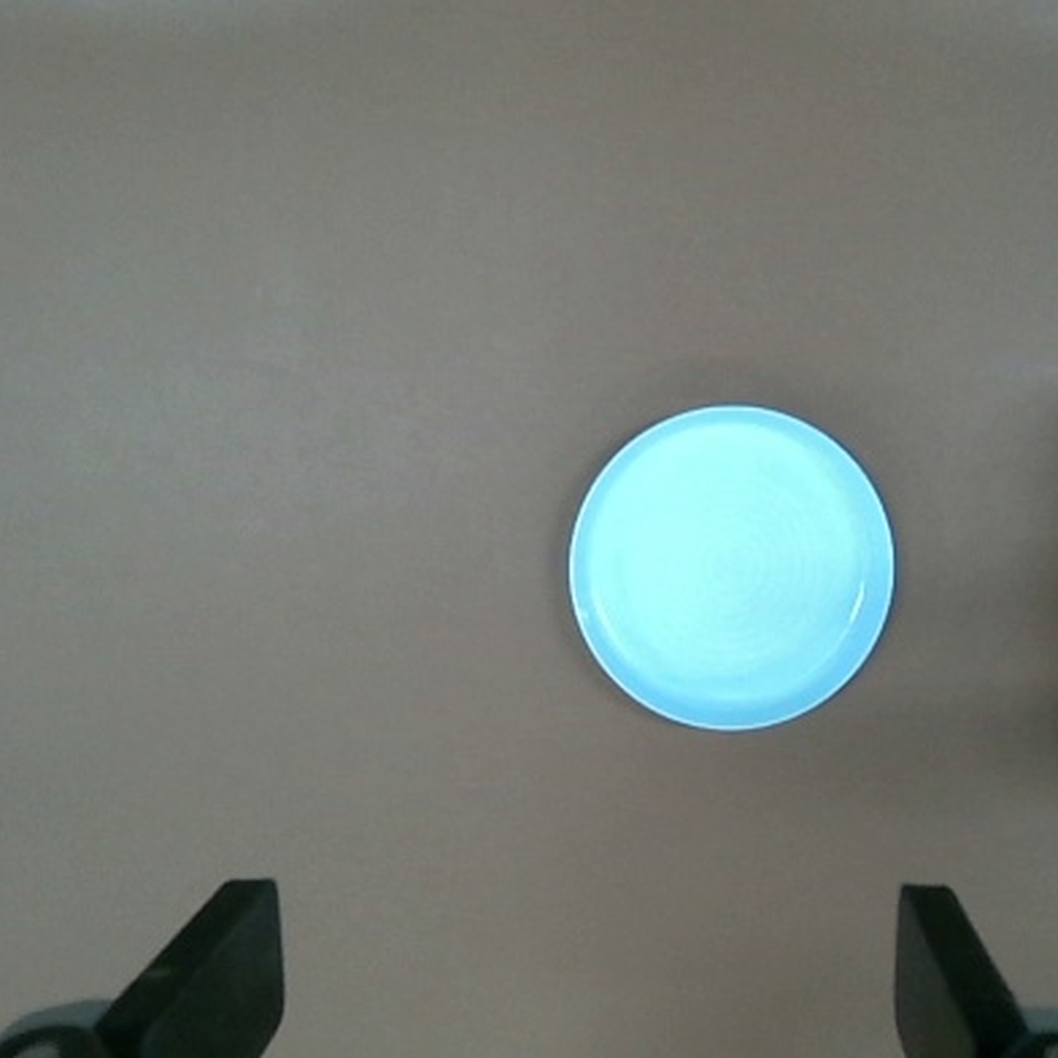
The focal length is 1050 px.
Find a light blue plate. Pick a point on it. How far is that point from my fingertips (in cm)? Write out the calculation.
Where the fingertips would meet: pixel (588, 944), depth ≈ 16.4 cm
Light blue plate: pixel (732, 535), depth ≈ 61.1 cm
Ahead = object depth - fingertip depth = 61.1 - 16.4 = 44.7 cm
Right of the fingertips ≈ 5.6 cm
Down from the fingertips ≈ -7.0 cm
Distance = sqrt(ahead^2 + right^2 + down^2) = sqrt(44.7^2 + 5.6^2 + (-7.0)^2) = 45.6 cm
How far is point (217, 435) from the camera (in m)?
0.61
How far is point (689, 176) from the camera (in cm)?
60.6
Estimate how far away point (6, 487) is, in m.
0.60
